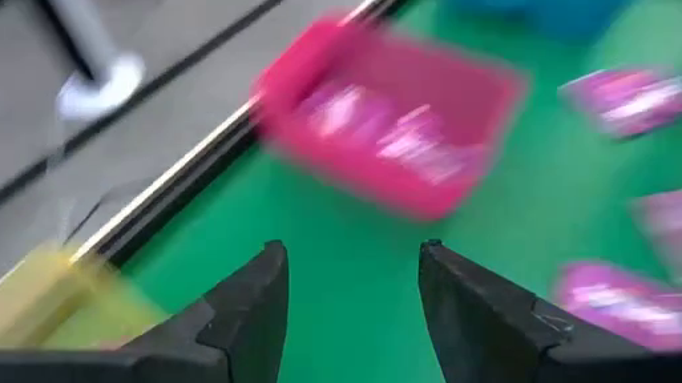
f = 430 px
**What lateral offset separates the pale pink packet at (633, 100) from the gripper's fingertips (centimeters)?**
27.8 cm right

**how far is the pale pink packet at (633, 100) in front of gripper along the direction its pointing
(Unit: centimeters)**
29.7 cm

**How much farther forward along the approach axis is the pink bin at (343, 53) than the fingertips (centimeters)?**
32.6 cm

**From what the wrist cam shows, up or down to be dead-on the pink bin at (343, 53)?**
up

